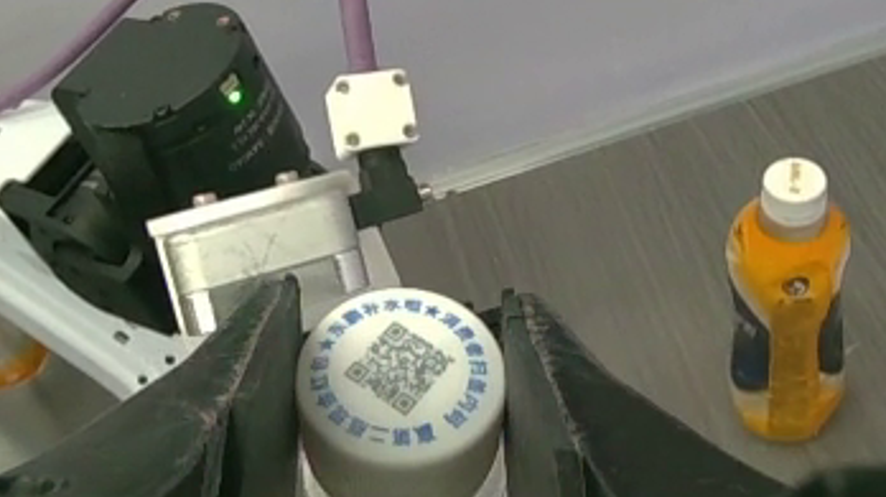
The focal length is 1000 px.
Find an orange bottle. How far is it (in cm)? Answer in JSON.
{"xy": [787, 238], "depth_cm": 48.6}
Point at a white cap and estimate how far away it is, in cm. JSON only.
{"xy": [403, 388], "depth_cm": 12.5}
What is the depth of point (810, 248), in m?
0.486
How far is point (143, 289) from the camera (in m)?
0.363
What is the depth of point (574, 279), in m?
0.744
